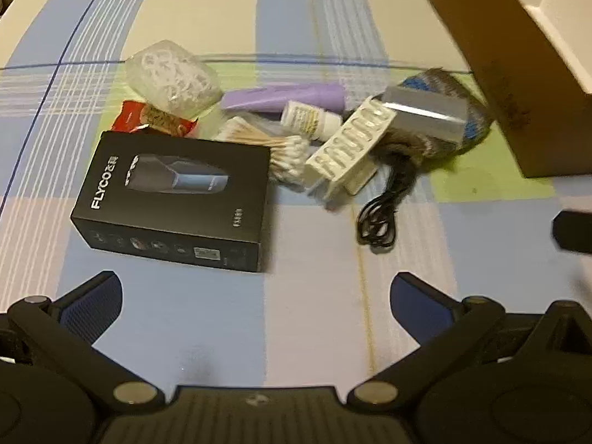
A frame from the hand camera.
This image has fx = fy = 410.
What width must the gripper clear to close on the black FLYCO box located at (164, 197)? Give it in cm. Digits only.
8.6

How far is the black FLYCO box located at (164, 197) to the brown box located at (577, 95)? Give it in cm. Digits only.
32.6

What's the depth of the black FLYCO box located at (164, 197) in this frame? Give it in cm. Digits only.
26.0

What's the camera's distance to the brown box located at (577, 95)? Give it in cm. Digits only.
25.1

